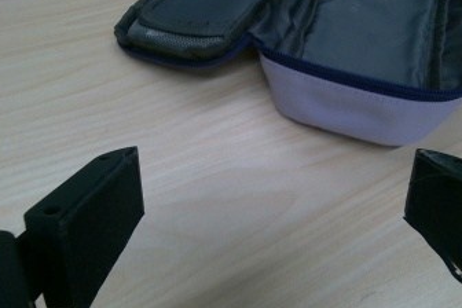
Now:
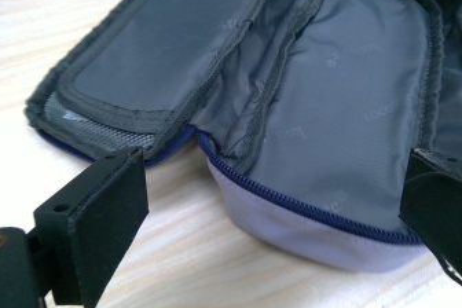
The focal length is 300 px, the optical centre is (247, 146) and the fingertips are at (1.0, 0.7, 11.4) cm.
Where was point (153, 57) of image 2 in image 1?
out of view
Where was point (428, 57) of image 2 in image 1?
[436, 1]
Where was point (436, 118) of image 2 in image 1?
[444, 40]
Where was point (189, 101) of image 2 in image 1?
[248, 12]
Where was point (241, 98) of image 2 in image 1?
[283, 26]
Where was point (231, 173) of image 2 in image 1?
[284, 60]
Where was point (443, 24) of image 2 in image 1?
out of view
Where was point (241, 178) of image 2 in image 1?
[292, 62]
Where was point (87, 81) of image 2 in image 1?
[163, 10]
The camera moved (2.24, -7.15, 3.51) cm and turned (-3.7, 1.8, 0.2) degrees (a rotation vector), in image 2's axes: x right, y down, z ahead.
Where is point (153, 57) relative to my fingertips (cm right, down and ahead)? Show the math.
In image 1: out of view, so can't triangulate
Depth by eye ≈ 16.4 cm
Right of the camera = (x − centre x) × depth ÷ focal length = (153 − 247) × 16.4 ÷ 300 = -5.1 cm
Down from the camera = (y − centre y) × depth ÷ focal length = (57 − 146) × 16.4 ÷ 300 = -4.9 cm
Offset = (right, down, depth) − fingertips = (-5.1, -4.9, 16.4) − (1.0, 0.7, 11.4) = (-6.1, -5.6, 5.0) cm
Between the fingers? no
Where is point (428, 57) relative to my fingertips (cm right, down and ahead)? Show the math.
In image 1: (436, 1)
Lens distortion: small
With the camera's turn undone = (436, 1) rotated by (3.7, -1.8, -0.2) degrees = (429, -21)
Parallax in y = -21 − 57 = -78 px
Pixels from centre = -21 − 146 = -167 px
Depth = (focal length × move down − pixels from centre × move ahead) ÷ parallax = (300 × (-7.15) − (-167) × 3.51) ÷ (-78) = (-2145 − (-586.17)) ÷ (-78) = -1558.83 ÷ (-78) = 20.0 cm
Right of the camera = (x − centre x) × depth ÷ focal length = (428 − 247) × 20.0 ÷ 300 = 12.1 cm
Down from the camera = (y − centre y) × depth ÷ focal length = (57 − 146) × 20.0 ÷ 300 = -5.9 cm
Offset = (right, down, depth) − fingertips = (12.1, -5.9, 20.0) − (1.0, 0.7, 11.4) = (11.1, -6.6, 8.6) cm
Between the fingers? no
